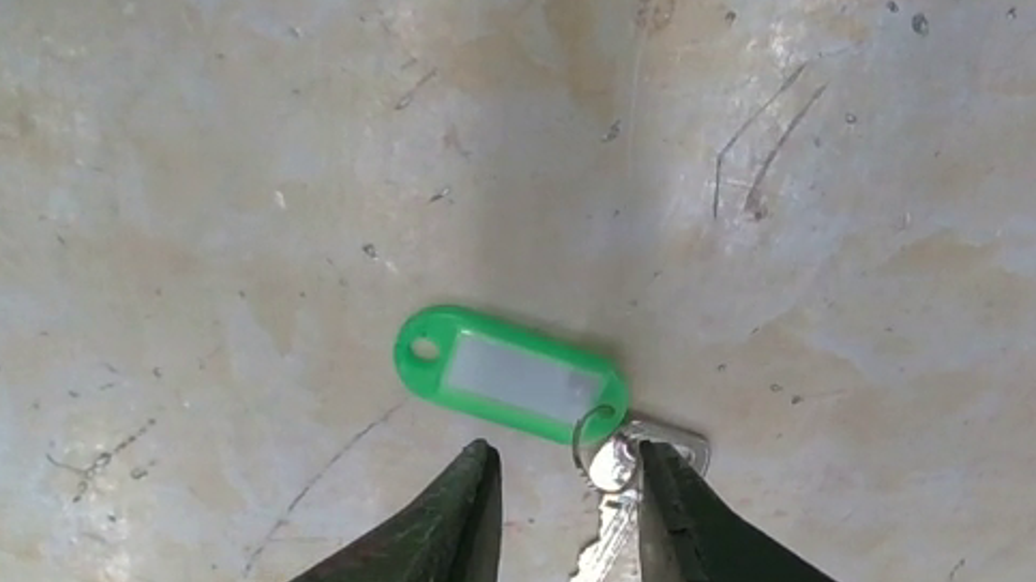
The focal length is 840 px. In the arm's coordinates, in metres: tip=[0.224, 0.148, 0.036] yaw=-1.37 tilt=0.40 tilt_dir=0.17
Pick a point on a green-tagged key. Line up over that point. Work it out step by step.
Green-tagged key: at (472, 364)
Going straight down, the gripper lands at: (573, 378)
Error right in the image ≈ -0.021 m
Error up in the image ≈ 0.004 m
Image right, in the arm's axes = (cos(yaw), sin(yaw)) = (cos(-1.37), sin(-1.37)) = (0.199, -0.980)
Image up, in the arm's axes = (-sin(yaw), cos(yaw)) = (0.980, 0.199)
Move = error right × image right + error up × image up = -0.021 × (0.199, -0.980) + 0.004 × (0.980, 0.199) = (0.000, 0.021) m
New position = tip + move = (0.224, 0.148) + (0.000, 0.021) = (0.224, 0.169) m
Distance to move = √(0.000² + 0.021²) = 0.021 m
Lined up before moving (within 0.02 m)? 0.021 ≥ 0.02, so no
